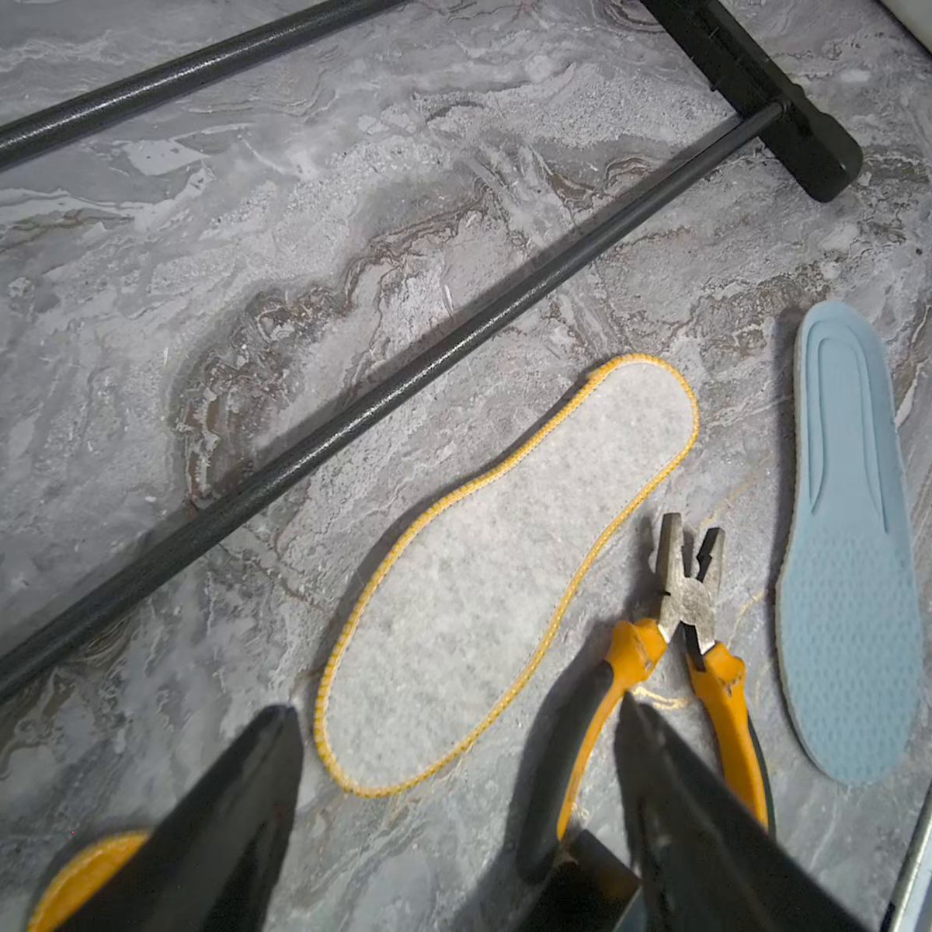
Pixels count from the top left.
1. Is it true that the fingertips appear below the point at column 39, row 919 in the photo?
No.
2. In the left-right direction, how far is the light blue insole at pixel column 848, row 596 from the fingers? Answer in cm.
20.3 centimetres right, more or less.
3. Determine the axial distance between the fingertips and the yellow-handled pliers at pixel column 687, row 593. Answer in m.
Around 0.123 metres forward.
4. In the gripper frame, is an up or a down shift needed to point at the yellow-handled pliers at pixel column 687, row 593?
It's down.
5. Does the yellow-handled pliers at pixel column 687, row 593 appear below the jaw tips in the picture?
No.
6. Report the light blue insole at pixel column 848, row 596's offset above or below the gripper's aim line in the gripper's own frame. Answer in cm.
Move the gripper 10.4 centimetres down.
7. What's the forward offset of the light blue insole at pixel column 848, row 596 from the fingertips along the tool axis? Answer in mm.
147 millimetres forward.
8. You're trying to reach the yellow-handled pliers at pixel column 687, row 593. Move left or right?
I'd say right.
